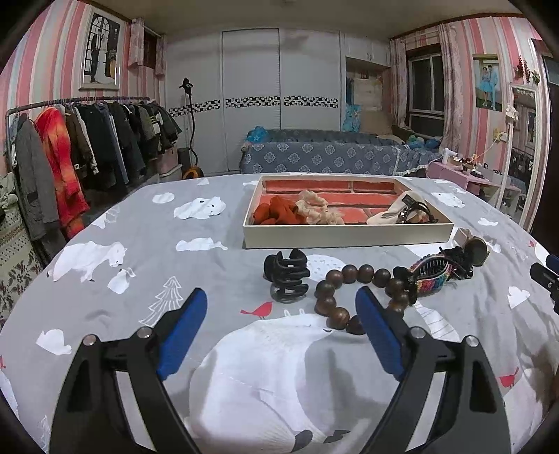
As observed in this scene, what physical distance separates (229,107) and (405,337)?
143.30 inches

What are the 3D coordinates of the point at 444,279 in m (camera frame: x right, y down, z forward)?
(0.179, 0.054, 0.178)

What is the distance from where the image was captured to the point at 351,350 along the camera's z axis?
0.485 ft

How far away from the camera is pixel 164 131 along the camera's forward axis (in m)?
2.028

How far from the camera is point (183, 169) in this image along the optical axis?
2987mm

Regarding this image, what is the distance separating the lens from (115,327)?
0.157 metres

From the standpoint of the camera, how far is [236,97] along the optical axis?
2916 mm

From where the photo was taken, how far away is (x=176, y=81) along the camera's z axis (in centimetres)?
261.3

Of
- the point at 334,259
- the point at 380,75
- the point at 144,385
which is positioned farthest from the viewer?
the point at 380,75

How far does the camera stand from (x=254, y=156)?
4.908ft

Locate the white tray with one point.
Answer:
(349, 238)

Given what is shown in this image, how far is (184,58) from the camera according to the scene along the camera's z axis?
2423 millimetres

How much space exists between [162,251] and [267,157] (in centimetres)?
135.3

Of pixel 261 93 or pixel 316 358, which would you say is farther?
pixel 261 93

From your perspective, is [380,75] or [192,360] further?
[380,75]

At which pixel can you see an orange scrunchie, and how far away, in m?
[275, 213], 0.287 m

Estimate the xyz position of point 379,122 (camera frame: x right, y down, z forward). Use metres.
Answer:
(1.757, -1.887, 3.177)

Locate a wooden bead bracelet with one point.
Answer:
(353,293)

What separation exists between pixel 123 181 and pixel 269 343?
1791mm

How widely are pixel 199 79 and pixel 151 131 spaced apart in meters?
1.741
